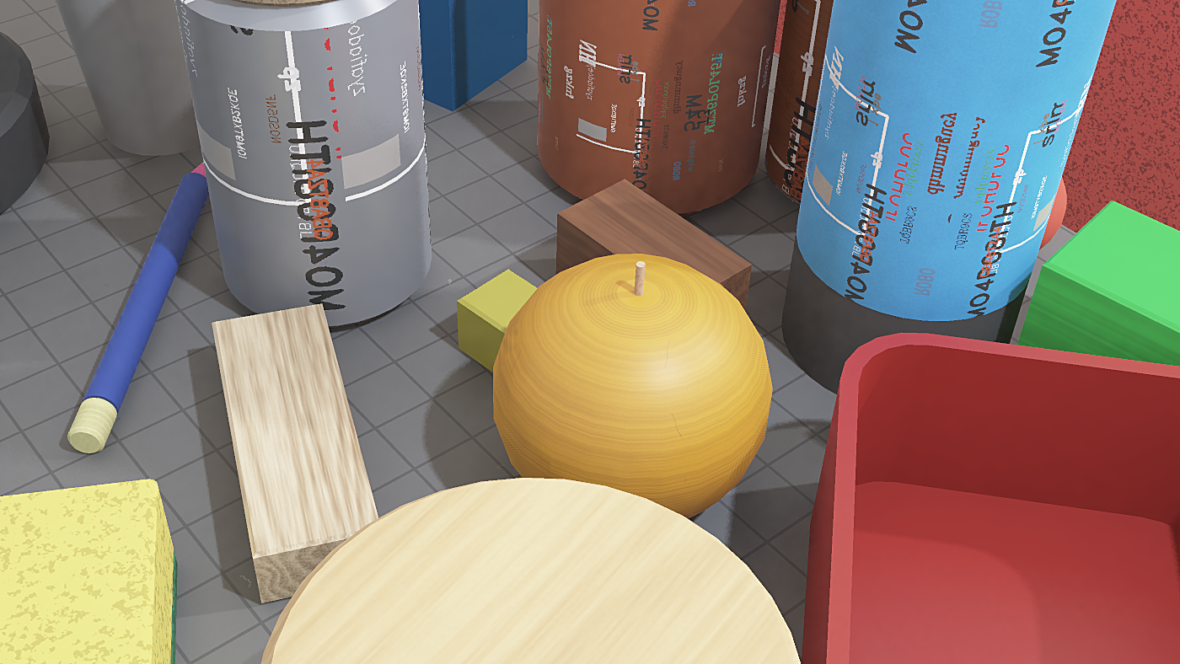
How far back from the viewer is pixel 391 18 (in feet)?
1.376

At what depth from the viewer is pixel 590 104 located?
506mm

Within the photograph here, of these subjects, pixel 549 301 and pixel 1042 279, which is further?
pixel 1042 279

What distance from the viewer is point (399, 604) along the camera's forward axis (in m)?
0.217

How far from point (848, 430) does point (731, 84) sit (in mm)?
170

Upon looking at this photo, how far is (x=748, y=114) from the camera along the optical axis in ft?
1.700

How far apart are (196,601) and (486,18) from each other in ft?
0.913

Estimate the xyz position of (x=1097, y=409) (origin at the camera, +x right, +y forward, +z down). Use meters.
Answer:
(0.144, 0.406, 0.022)

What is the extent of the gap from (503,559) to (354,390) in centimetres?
24.9

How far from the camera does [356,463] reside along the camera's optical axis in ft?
1.350

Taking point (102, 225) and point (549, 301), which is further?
point (102, 225)

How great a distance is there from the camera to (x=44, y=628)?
0.348m

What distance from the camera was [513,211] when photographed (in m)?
0.538

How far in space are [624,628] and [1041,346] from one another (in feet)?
0.869

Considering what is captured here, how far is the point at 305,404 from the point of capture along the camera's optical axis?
1.406ft

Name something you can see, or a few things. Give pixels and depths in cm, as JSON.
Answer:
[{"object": "marker", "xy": [139, 316], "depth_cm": 47.2}]

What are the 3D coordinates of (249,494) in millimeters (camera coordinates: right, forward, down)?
(-95, 402, 45)

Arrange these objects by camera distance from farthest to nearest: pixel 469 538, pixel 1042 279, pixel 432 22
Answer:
pixel 432 22
pixel 1042 279
pixel 469 538
